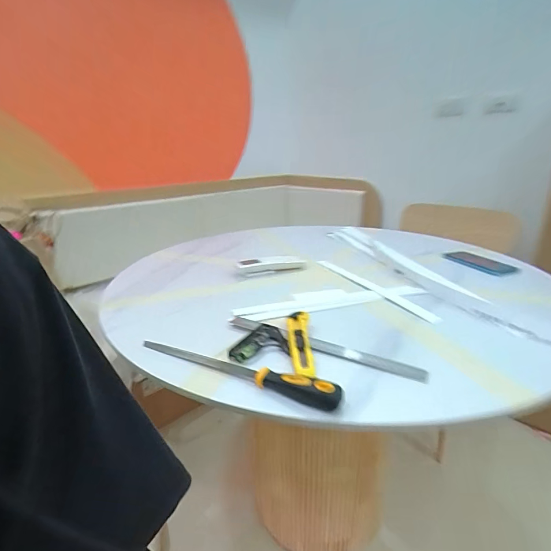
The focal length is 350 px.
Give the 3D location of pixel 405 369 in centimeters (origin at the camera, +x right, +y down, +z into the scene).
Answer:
(17.2, 12.4, 46.3)

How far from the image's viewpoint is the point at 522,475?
3.812 feet

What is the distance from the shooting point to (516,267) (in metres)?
0.817

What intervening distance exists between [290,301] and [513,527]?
1141 millimetres

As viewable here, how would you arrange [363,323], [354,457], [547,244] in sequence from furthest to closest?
[547,244], [354,457], [363,323]

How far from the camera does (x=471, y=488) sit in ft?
3.968

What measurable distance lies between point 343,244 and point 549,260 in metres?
1.011

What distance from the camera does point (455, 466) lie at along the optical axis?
1.259 m

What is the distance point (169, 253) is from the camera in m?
0.991

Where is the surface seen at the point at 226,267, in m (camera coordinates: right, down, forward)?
(-0.121, -0.019, 0.865)

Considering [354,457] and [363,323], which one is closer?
[363,323]

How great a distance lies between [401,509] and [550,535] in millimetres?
431

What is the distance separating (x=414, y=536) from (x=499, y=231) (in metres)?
1.110

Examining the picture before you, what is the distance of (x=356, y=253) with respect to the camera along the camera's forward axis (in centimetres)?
101.0

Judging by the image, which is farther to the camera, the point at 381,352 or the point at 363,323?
the point at 363,323

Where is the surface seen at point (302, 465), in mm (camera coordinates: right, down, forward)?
(65, 450, 827)

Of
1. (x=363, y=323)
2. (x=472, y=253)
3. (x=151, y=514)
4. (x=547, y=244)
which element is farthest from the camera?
(x=547, y=244)

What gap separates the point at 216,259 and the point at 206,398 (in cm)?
52.6

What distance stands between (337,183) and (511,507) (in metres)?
1.562

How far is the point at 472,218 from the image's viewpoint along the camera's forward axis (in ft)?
4.267

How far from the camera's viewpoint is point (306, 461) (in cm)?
82.4

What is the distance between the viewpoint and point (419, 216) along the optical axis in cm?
138.1
